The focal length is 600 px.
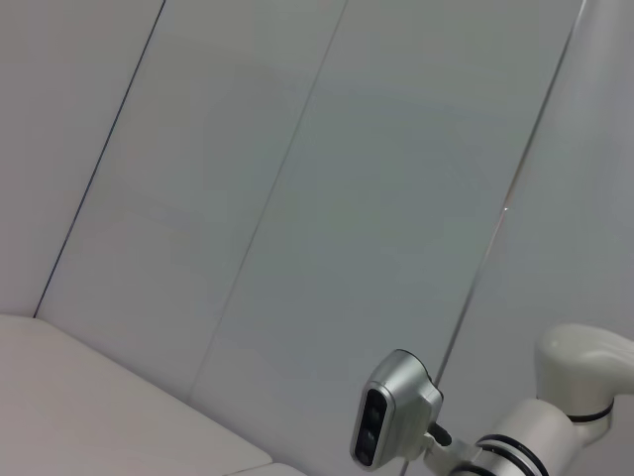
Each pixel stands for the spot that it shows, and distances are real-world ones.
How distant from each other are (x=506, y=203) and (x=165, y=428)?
56.4 centimetres

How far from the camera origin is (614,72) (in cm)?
82.3

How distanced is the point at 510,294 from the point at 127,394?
22.56 inches

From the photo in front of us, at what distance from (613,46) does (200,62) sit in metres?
0.659

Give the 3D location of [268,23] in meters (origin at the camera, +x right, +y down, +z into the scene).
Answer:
(-0.070, -0.374, 1.041)

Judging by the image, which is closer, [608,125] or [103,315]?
[608,125]

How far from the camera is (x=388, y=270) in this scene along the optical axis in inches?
34.87

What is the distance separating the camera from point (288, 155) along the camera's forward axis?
0.981 metres

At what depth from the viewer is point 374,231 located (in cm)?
90.4

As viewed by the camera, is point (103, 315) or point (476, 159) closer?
point (476, 159)

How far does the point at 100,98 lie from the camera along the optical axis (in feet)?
3.518

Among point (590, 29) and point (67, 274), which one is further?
point (67, 274)

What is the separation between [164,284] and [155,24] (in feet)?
1.593

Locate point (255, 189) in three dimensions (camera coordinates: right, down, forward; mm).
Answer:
(-91, -85, 993)

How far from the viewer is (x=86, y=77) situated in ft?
3.403

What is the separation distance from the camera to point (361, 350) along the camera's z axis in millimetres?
880

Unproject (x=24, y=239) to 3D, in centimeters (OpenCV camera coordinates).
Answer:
(-48.7, -0.3, 103.8)

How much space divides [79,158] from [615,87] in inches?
33.79

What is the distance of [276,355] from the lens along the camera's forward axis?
92.6 centimetres

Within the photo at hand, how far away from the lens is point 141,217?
1.065 metres

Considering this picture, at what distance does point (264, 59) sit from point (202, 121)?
5.93 inches
